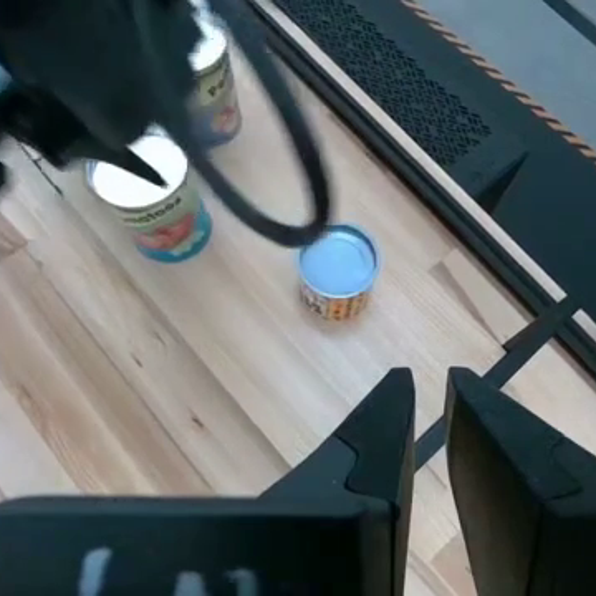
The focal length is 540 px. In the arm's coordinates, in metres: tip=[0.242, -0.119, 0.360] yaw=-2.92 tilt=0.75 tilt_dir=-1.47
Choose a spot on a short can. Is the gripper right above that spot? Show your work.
Short can: at (212, 100)
Going straight down, the gripper lands at: (341, 486)
Gap right in the image ≈ -0.123 m
Gap up in the image ≈ 0.302 m
Image right, in the arm's axes = (cos(yaw), sin(yaw)) = (cos(-2.92), sin(-2.92)) = (-0.976, -0.220)
Image up, in the arm's axes = (-sin(yaw), cos(yaw)) = (0.220, -0.976)
Move = gap right × image right + gap up × image up = -0.123 × (-0.976, -0.220) + 0.302 × (0.220, -0.976) = (0.186, -0.268) m
Goal = tip + move = (0.242, -0.119) + (0.186, -0.268) = (0.428, -0.387) m
Length of the move = √(0.186² + (-0.268)²) = 0.326 m
Lined up (within 0.02 m)? 0.326 ≥ 0.02, so no
